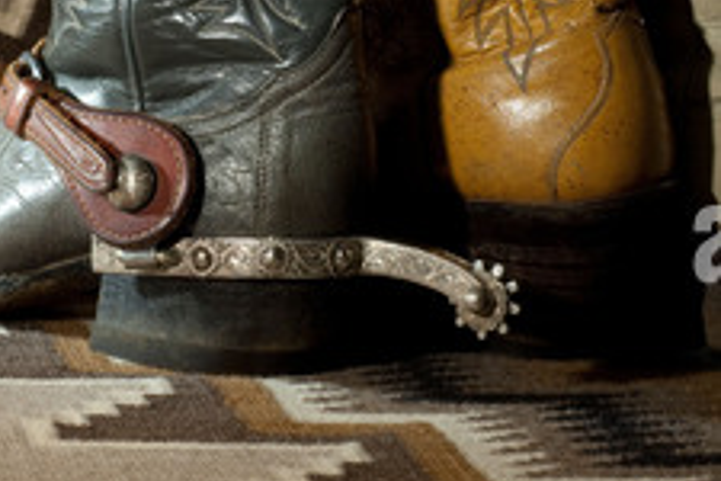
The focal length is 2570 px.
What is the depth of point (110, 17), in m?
0.882
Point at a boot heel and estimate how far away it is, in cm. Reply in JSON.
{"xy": [229, 325], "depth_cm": 85.9}
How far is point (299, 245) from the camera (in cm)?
85.6
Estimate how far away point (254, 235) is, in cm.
85.9
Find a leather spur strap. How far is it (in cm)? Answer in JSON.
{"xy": [104, 158], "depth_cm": 86.6}
